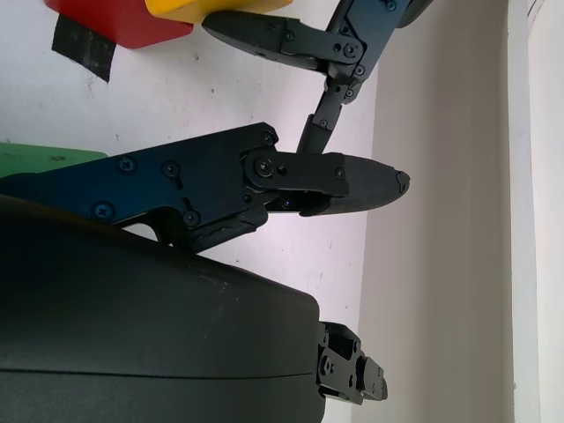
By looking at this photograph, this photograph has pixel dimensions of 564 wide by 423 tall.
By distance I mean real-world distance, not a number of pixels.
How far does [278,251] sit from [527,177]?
526 millimetres

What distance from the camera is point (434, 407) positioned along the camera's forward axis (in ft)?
2.41

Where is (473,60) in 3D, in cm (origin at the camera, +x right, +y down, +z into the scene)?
(46.8, -38.6, 87.3)

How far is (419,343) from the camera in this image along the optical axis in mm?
762

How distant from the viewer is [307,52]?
0.17m

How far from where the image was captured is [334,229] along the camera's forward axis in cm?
51.1

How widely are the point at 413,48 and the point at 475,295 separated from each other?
64.3 cm

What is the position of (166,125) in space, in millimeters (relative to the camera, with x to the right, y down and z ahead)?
(-78, -56, 221)

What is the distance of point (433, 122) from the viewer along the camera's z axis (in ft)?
2.85

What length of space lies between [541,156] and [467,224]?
0.702ft

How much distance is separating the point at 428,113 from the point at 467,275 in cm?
41.0

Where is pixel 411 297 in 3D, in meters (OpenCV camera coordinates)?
(0.279, 0.194, 0.786)

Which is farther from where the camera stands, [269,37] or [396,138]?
[396,138]

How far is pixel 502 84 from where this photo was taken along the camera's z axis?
0.72 metres

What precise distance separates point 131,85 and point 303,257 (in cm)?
27.6

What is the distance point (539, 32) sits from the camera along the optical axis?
2.680 ft

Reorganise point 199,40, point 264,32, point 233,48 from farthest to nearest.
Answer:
point 233,48, point 199,40, point 264,32

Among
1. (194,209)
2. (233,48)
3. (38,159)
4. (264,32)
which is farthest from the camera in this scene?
(233,48)

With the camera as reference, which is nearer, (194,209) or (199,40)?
(194,209)

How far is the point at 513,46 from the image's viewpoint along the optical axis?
689 millimetres

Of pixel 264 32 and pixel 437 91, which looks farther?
pixel 437 91

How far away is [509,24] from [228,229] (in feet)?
2.84

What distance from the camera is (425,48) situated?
2.989 ft
